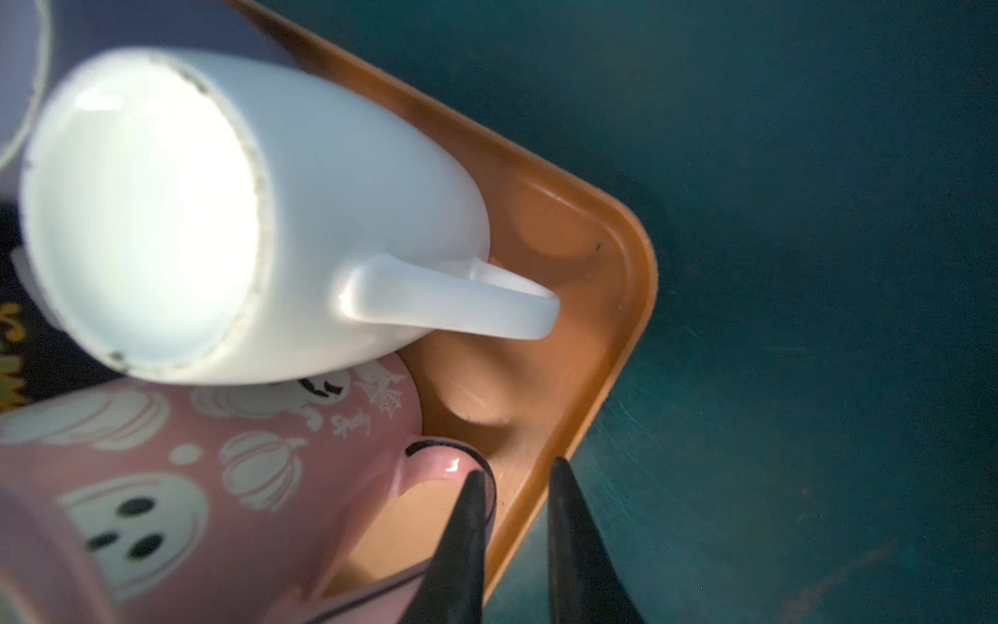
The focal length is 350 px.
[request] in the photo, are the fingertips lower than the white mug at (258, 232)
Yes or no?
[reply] yes
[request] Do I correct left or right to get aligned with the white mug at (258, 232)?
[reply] left
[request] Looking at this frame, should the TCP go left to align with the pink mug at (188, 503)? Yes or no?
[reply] yes
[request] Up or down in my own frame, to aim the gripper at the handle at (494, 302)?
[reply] up
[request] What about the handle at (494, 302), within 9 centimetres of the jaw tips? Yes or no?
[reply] yes
